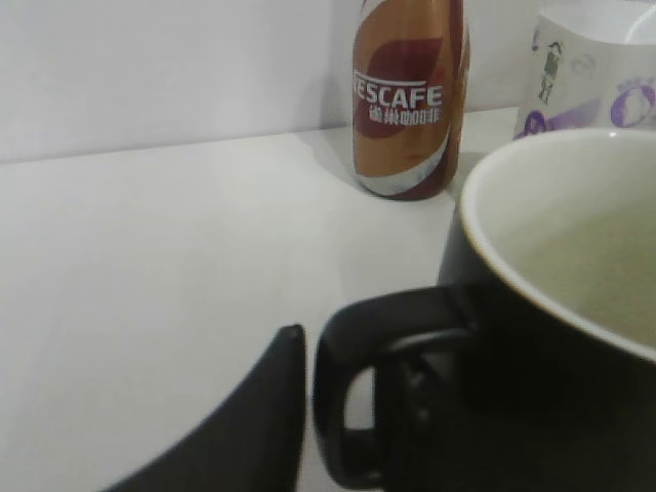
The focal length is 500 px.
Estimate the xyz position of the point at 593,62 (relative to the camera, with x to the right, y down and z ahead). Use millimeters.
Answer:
(93, -59, 179)

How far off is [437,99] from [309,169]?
0.090 meters

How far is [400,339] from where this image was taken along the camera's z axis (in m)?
0.091

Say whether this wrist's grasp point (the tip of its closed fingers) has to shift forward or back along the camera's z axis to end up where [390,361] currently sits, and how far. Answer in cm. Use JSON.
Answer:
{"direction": "back", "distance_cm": 2.5}

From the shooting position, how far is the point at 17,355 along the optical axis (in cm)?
18.5

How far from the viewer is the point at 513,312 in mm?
85

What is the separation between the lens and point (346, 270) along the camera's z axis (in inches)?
8.56

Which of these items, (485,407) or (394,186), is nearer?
(485,407)

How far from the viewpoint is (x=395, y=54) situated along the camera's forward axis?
223 mm

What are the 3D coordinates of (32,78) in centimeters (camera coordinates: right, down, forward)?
(-16.8, -8.6, 28.9)

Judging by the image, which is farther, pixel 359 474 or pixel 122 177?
pixel 122 177

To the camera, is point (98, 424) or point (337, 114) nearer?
point (98, 424)

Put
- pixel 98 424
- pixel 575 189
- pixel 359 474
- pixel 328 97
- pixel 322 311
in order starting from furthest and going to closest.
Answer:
pixel 328 97
pixel 322 311
pixel 98 424
pixel 575 189
pixel 359 474

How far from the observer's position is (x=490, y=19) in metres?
0.323

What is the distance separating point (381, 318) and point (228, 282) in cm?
13.0

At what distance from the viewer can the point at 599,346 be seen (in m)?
0.074

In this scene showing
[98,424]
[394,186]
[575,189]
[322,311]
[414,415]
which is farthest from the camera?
[394,186]

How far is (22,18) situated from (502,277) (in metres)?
0.293

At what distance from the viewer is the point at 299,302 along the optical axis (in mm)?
202

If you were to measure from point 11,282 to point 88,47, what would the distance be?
141mm

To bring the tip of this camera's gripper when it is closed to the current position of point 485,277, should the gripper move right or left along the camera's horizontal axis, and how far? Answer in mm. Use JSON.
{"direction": "right", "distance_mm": 26}

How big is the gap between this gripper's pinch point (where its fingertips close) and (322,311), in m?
0.078

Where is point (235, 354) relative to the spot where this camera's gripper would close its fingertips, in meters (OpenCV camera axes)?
(-0.036, 0.010, 0.062)

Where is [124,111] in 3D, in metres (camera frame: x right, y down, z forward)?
(-0.124, -0.072, 0.309)

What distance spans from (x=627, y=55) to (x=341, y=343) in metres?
0.150

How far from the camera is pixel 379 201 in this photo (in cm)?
26.1

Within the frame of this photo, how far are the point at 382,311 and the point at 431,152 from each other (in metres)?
0.162
